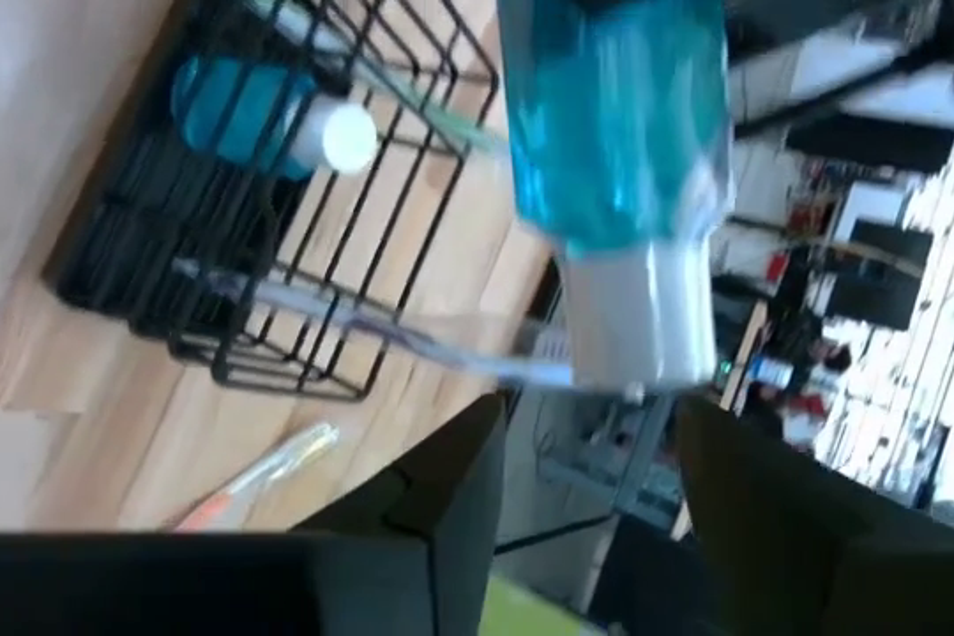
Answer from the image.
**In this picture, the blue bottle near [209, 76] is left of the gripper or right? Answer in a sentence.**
Compared with the jaws, the blue bottle near [209, 76] is off to the left.

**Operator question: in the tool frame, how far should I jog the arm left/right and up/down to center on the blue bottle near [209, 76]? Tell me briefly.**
You'd move 0.133 meters to the left and 0.066 meters up.

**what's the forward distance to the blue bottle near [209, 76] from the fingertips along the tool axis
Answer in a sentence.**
Only counting the approach direction, the blue bottle near [209, 76] is forward of the fingertip plane by 0.133 meters.

